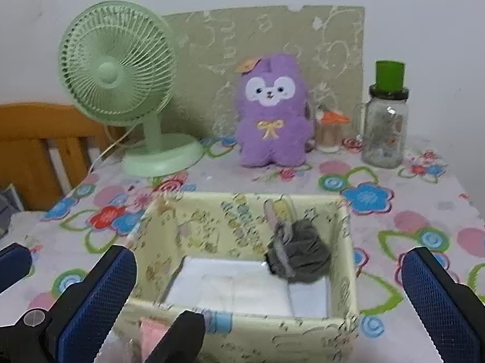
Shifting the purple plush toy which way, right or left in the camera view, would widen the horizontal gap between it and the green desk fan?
right
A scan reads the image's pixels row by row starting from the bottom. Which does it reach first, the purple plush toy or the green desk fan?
the purple plush toy
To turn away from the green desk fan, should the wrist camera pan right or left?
right
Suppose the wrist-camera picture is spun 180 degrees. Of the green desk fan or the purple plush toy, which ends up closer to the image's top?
the purple plush toy
